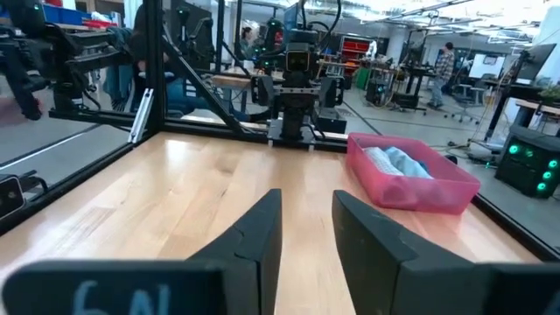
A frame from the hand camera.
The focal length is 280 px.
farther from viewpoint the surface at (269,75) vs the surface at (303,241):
the surface at (269,75)
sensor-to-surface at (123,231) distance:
365 mm
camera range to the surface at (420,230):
449 mm
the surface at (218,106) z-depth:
730 mm
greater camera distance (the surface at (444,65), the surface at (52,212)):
the surface at (444,65)
